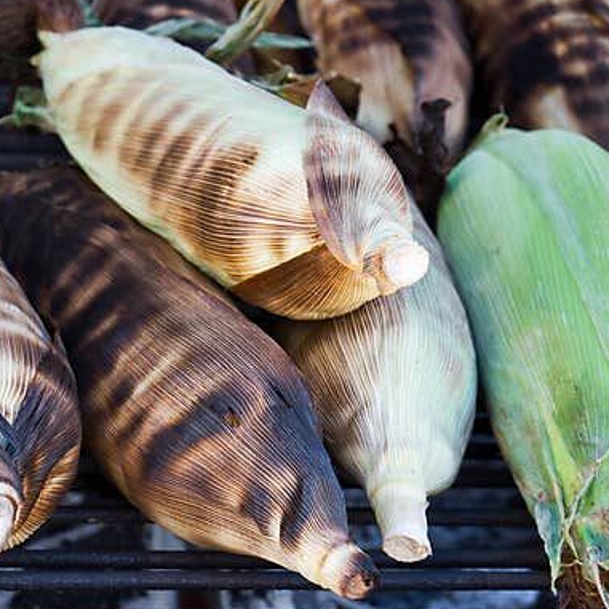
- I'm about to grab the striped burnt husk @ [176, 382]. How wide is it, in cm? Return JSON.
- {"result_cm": 7.7}
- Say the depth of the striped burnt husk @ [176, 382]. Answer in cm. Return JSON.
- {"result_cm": 73.1}
